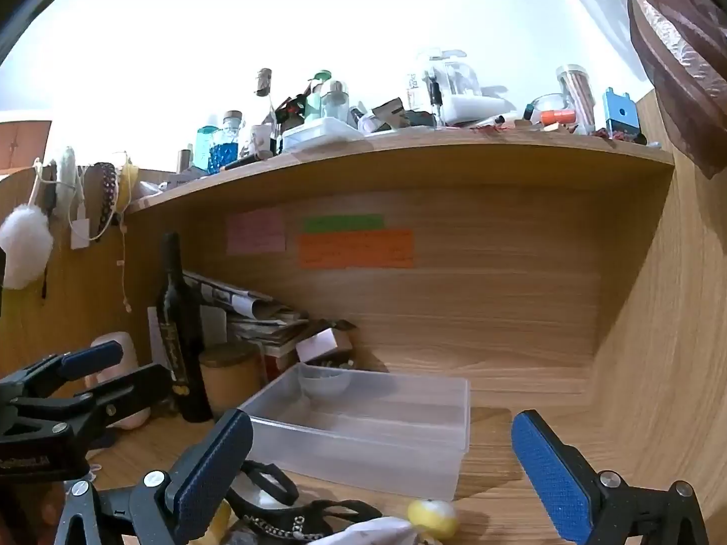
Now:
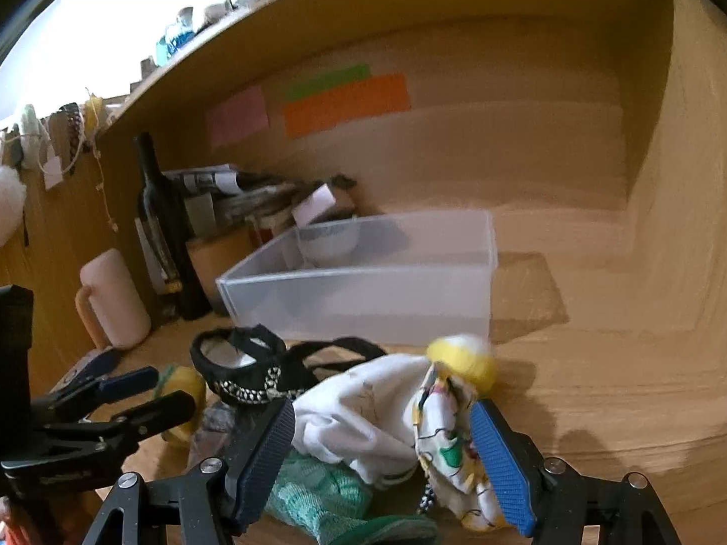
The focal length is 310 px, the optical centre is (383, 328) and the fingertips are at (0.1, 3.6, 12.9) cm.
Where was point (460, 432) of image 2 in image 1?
out of view
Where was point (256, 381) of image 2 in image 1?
[285, 524]
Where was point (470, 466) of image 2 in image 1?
out of view
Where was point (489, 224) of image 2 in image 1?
[467, 392]
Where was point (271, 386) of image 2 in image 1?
[297, 530]
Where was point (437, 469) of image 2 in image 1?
out of view
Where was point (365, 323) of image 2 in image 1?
[353, 467]
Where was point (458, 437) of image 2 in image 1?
out of view
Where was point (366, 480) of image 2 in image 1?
out of view
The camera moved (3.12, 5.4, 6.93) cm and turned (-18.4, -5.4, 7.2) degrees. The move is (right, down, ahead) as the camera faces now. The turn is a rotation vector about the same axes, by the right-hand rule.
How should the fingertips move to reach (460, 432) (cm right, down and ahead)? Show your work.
In image 1: out of view, so can't triangulate
Depth ≈ 11.7 cm
Right of the camera ≈ 3.1 cm
Down from the camera ≈ 4.2 cm
From the fingertips = (right, down, depth) − fingertips = (3.1, 4.2, 11.7) − (0.1, 3.6, 12.9) = (3.0, 0.6, -1.2) cm
Between the fingers? maybe
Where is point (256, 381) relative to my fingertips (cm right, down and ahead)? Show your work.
In image 1: (285, 524)
Lens distortion: too large to triangulate
Depth ≈ 15.7 cm
Right of the camera ≈ -6.9 cm
Down from the camera ≈ 2.9 cm
From the fingertips = (right, down, depth) − fingertips = (-6.9, 2.9, 15.7) − (0.1, 3.6, 12.9) = (-7.0, -0.7, 2.8) cm
Between the fingers? no
